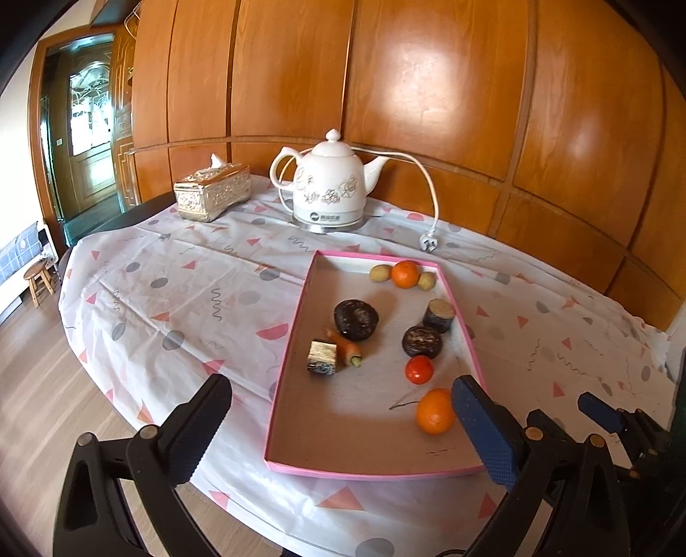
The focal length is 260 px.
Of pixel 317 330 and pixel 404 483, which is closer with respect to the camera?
pixel 404 483

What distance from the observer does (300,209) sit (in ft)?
1.61

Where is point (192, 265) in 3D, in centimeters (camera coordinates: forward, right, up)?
(39.0, -24.8, 5.7)

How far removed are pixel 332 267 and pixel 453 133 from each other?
38.4 cm

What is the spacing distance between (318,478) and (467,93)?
0.65 meters

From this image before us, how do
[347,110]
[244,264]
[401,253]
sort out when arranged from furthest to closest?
[347,110] > [401,253] > [244,264]

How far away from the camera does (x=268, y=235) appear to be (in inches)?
18.64

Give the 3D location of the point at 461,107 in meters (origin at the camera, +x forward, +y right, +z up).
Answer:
(0.387, 0.245, 0.388)

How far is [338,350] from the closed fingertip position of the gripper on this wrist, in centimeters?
12.9

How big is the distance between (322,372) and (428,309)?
15.0 cm

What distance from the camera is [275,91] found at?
0.51 meters

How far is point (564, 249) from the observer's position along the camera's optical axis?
438 mm

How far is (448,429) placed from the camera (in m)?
0.19

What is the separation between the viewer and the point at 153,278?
1.154 ft

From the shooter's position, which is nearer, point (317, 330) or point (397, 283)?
point (317, 330)

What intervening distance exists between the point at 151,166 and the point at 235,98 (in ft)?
2.05

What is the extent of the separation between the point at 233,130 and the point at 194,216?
12.94 inches

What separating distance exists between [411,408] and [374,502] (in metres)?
0.10

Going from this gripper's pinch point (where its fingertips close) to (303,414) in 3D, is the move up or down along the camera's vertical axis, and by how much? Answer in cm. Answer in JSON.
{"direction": "down", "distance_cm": 6.7}

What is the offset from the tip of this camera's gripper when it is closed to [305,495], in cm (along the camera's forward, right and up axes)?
(3.1, -2.7, -11.8)

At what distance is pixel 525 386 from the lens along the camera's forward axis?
0.25m

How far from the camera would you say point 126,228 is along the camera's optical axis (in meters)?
0.48

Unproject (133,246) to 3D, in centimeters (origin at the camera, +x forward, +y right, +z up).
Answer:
(43.1, -44.7, 11.4)

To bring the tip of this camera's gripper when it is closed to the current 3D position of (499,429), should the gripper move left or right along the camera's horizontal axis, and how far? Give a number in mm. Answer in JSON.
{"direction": "right", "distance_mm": 53}

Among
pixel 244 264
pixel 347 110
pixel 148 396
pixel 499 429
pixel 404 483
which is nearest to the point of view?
pixel 499 429

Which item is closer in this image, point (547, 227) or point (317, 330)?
point (317, 330)

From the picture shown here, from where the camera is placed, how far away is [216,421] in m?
0.09
